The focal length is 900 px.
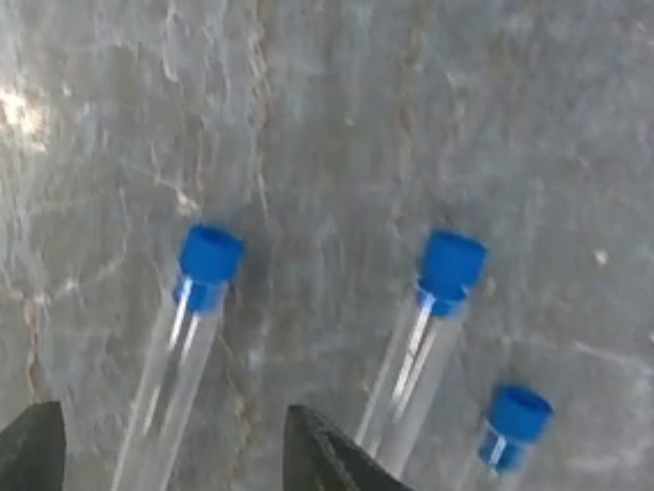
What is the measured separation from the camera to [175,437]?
21.6cm

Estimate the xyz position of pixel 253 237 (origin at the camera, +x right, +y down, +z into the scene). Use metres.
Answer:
(-0.017, -0.002, 0.203)

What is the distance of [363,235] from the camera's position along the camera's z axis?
0.680 feet

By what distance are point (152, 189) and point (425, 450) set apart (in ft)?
0.31

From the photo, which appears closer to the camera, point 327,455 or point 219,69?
point 327,455

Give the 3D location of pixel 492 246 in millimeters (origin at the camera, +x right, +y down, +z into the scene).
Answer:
(37, 1, 213)

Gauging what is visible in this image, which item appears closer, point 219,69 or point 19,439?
point 19,439

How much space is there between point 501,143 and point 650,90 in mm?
33

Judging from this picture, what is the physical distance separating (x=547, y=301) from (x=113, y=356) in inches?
4.05

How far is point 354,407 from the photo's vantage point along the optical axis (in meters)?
0.22

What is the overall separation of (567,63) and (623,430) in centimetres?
9.5

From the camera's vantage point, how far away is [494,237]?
21.3 centimetres

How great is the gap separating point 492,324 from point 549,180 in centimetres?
3.6

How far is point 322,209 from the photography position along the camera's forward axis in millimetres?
204

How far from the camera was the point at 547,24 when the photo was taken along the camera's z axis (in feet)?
0.65

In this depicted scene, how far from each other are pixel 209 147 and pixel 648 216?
10.1 centimetres

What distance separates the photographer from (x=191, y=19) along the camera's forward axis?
185 millimetres

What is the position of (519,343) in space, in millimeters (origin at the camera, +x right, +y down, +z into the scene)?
(45, 24, 223)

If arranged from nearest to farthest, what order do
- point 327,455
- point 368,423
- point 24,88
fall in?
point 327,455 → point 24,88 → point 368,423

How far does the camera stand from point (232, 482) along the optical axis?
223mm

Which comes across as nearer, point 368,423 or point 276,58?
point 276,58

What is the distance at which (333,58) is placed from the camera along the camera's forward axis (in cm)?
19.3

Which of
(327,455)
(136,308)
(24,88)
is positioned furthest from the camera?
(136,308)
